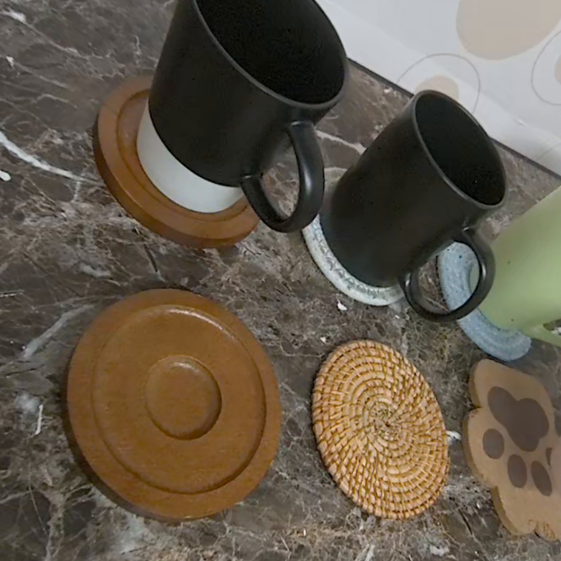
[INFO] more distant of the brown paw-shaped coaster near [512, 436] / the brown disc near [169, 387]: The brown paw-shaped coaster
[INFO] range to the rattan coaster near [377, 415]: 35 cm
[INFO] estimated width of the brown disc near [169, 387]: 11 cm
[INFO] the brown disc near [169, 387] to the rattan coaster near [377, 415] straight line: 13 cm
